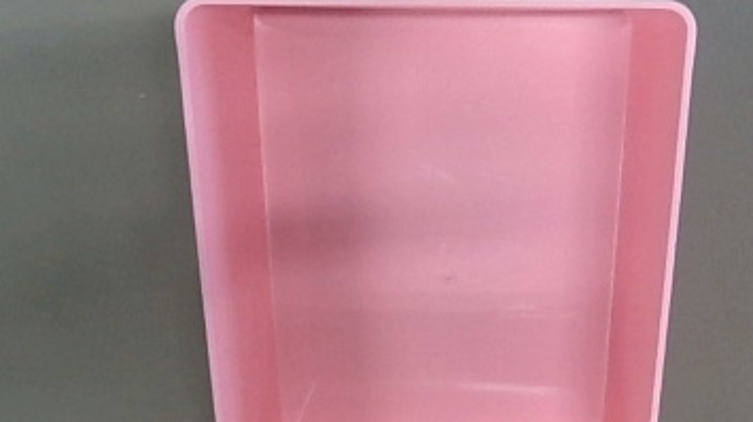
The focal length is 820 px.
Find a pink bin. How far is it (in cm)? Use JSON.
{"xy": [435, 183], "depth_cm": 50.0}
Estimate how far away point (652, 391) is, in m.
0.440
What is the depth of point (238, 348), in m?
0.472
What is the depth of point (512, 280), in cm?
52.1
